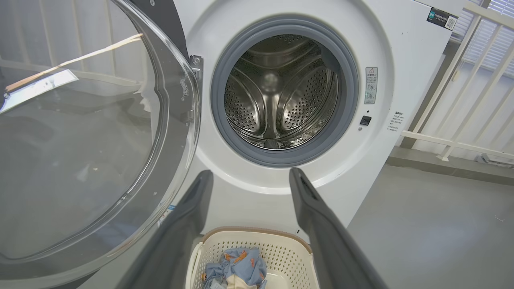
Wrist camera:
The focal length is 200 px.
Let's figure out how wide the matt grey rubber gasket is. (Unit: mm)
314
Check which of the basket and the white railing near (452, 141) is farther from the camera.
white railing
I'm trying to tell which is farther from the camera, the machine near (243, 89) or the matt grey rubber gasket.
machine
